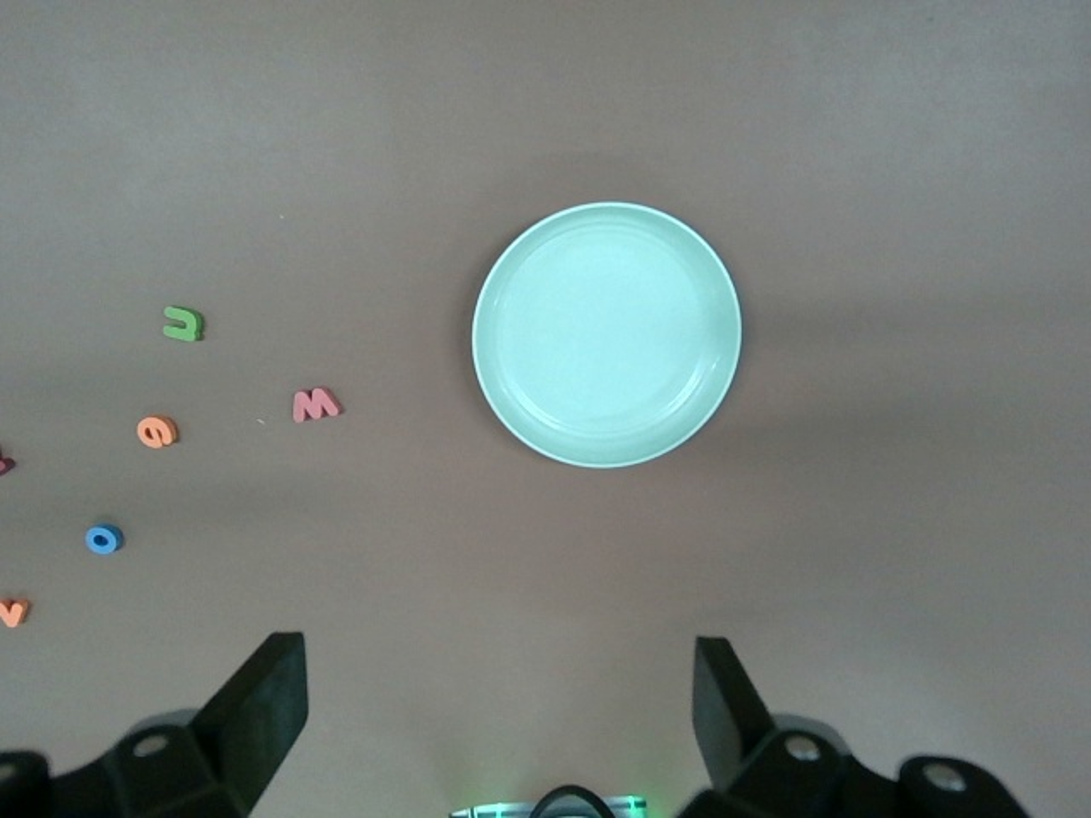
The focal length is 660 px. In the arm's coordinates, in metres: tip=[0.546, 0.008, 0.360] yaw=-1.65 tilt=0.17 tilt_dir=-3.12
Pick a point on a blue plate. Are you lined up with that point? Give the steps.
Blue plate: pixel (607, 322)
Spot straight below the gripper: (521, 358)
Offset right in the picture: about 0.065 m
Offset up in the picture: about 0.026 m
Picture right, in the arm's axes = (cos(yaw), sin(yaw)) = (cos(-1.65), sin(-1.65)) = (-0.079, -0.997)
Picture up, in the arm's axes = (-sin(yaw), cos(yaw)) = (0.997, -0.079)
Move = offset right * picture right + offset up * picture up = 0.065 * (-0.079, -0.997) + 0.026 * (0.997, -0.079) = (0.021, -0.067) m
New position = tip + move = (0.546, 0.008) + (0.021, -0.067) = (0.567, -0.059) m
Length of the move = sqrt(0.021^2 + (-0.067)^2) = 0.070 m
Lined up (within 0.02 m)? 0.070 >= 0.02, so no
